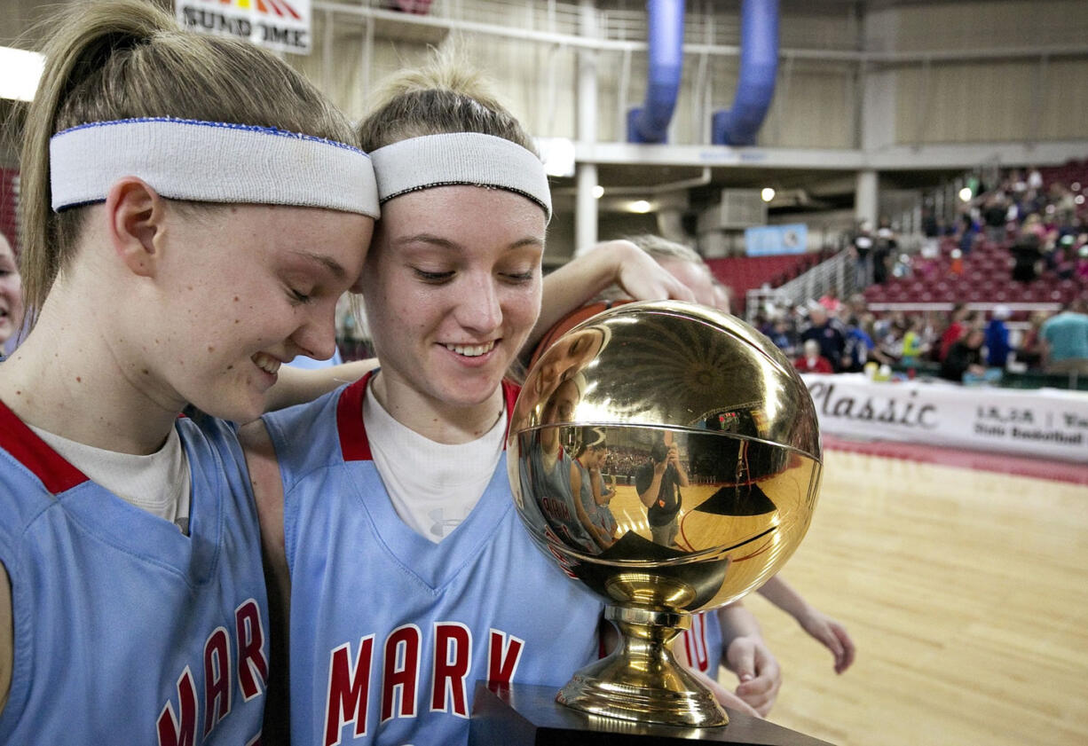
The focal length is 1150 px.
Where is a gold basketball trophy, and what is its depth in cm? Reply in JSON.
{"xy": [664, 484], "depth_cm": 84.7}
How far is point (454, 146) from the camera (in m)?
1.152
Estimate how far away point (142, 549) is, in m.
1.010
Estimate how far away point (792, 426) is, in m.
0.885
